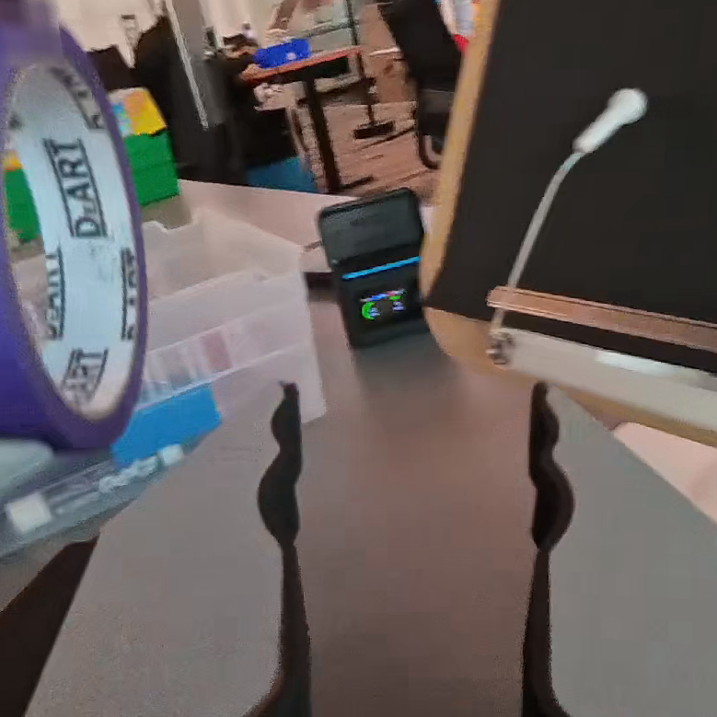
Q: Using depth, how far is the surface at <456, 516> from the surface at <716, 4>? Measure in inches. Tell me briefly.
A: That's roughly 8.5 inches.
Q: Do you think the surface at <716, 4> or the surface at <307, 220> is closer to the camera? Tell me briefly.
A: the surface at <716, 4>
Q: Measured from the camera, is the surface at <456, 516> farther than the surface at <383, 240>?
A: no
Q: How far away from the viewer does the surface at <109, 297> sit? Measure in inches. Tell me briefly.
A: About 8.7 inches from the camera.
